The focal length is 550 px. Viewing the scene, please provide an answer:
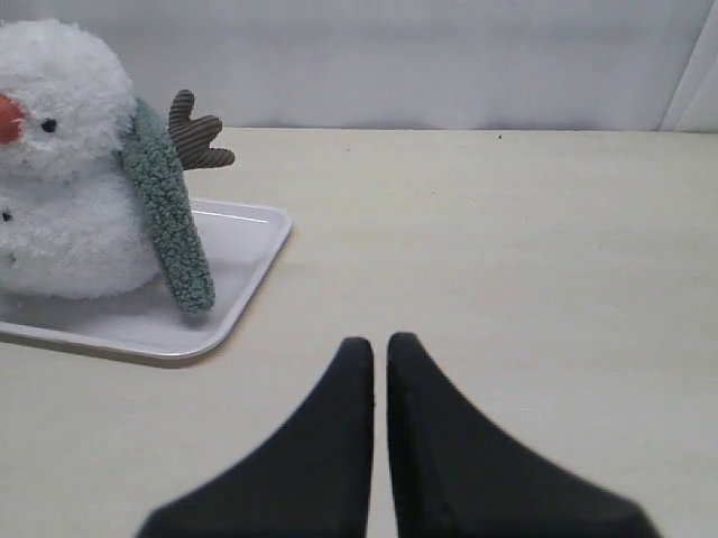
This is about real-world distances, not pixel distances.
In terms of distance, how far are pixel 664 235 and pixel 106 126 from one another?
0.46m

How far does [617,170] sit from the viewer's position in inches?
23.80

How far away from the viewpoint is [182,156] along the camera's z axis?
37.7cm

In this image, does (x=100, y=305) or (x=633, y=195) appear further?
(x=633, y=195)

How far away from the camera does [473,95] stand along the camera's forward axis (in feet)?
2.23

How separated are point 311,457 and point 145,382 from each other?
315 millimetres

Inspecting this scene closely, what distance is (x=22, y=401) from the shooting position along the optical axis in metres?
0.34

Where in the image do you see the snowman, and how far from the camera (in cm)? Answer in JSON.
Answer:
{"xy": [61, 191], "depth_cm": 35.1}

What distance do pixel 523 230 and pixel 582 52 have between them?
0.911 ft

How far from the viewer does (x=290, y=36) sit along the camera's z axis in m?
0.65

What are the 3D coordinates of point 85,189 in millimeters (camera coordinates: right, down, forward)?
(-173, -36, 355)

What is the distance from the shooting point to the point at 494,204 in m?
0.54

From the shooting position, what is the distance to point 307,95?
68.5cm

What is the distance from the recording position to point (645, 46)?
0.64 metres

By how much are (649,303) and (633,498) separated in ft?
0.57

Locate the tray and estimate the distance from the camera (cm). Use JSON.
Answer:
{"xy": [240, 275], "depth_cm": 44.2}

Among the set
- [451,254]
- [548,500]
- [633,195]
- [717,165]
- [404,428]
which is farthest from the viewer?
[717,165]

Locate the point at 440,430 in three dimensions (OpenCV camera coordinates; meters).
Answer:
(0.011, 0.025, 0.076)

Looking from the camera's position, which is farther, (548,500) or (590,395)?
(590,395)
